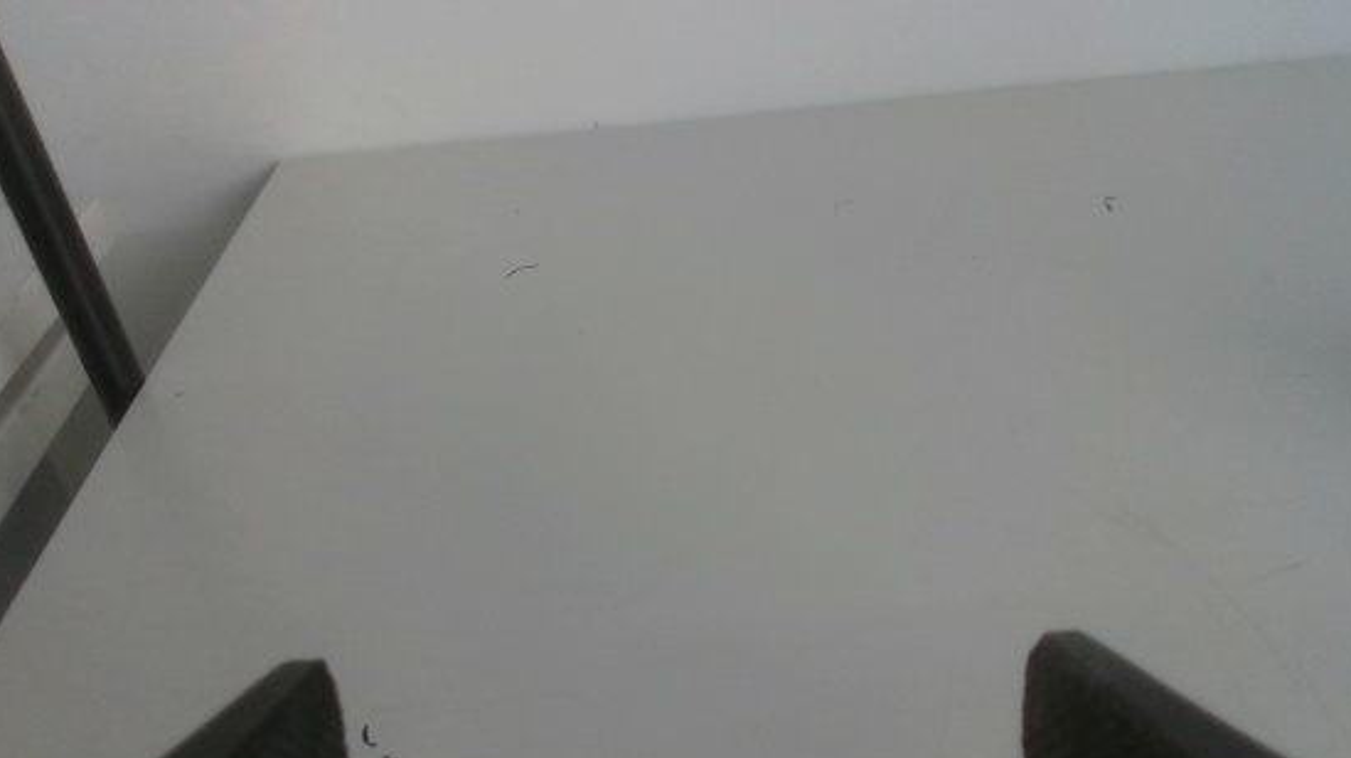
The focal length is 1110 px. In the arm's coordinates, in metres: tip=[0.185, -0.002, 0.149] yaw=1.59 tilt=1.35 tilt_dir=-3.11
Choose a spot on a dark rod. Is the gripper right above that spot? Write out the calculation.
Dark rod: pixel (38, 210)
Spot straight below the gripper: below the picture
Offset right in the picture ≈ -0.229 m
Offset up in the picture ≈ 0.305 m
Picture right, in the arm's axes = (cos(yaw), sin(yaw)) = (cos(1.59), sin(1.59)) = (-0.019, 1.000)
Picture up, in the arm's axes = (-sin(yaw), cos(yaw)) = (-1.000, -0.019)
Move = offset right * picture right + offset up * picture up = -0.229 * (-0.019, 1.000) + 0.305 * (-1.000, -0.019) = (-0.301, -0.235) m
New position = tip + move = (0.185, -0.002) + (-0.301, -0.235) = (-0.116, -0.237) m
Distance to move = sqrt((-0.301)^2 + (-0.235)^2) = 0.382 m
Lined up (within 0.02 m)? 0.382 >= 0.02, so no
